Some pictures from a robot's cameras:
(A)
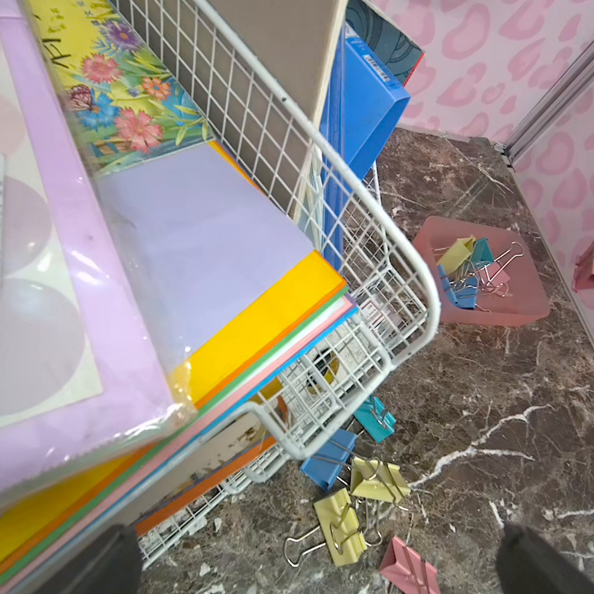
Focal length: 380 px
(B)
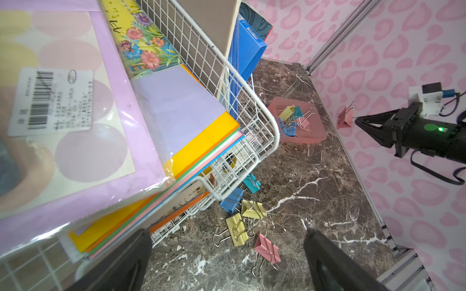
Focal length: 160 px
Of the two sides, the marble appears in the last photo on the right.
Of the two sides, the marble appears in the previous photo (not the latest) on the right.
